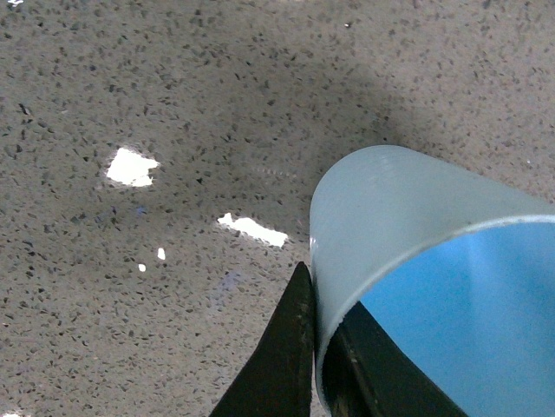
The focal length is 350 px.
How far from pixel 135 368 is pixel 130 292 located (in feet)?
0.132

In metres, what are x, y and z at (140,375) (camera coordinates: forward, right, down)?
(0.162, -0.064, 0.077)

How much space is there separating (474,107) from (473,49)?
0.083ft

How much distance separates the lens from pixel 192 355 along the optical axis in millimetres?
166

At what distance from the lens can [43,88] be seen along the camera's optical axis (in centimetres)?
12.0

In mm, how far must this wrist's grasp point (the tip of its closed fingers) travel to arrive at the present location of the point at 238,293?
68

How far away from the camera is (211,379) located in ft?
0.566

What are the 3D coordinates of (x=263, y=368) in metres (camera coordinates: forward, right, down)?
(0.062, -0.003, 0.028)

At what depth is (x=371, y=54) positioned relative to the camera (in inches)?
5.61

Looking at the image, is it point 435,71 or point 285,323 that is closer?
point 285,323

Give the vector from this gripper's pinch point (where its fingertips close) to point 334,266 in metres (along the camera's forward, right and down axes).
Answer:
(-0.020, 0.003, -0.006)

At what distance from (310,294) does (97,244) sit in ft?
0.325

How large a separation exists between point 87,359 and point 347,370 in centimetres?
13.6

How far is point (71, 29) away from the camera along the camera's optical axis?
0.117 meters

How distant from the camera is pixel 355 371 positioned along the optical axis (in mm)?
62

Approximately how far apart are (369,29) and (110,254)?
0.140 meters

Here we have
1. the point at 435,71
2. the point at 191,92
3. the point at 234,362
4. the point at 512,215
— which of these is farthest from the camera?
the point at 234,362

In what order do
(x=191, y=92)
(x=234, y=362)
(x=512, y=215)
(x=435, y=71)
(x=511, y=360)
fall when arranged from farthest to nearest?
(x=234, y=362) > (x=435, y=71) > (x=191, y=92) > (x=511, y=360) > (x=512, y=215)

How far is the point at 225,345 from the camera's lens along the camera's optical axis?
0.168m

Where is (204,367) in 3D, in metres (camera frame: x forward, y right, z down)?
(0.169, -0.036, 0.076)

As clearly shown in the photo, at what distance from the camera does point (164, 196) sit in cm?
14.0

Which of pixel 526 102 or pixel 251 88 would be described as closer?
pixel 251 88

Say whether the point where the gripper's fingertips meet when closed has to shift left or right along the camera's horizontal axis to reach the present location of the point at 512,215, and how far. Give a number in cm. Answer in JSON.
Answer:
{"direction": "right", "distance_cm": 3.4}

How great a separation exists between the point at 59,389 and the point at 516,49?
10.22 inches

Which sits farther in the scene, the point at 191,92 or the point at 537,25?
the point at 537,25

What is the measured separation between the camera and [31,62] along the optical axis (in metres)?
0.117

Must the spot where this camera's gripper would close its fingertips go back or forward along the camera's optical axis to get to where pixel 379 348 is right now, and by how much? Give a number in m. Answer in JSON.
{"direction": "back", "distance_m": 0.034}
